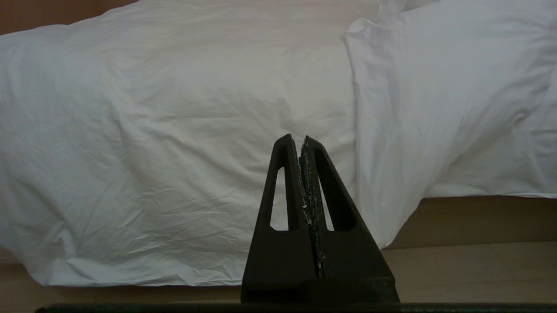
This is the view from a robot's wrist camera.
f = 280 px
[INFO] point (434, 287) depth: 80.7cm
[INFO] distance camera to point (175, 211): 54.4cm
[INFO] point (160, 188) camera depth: 53.0cm
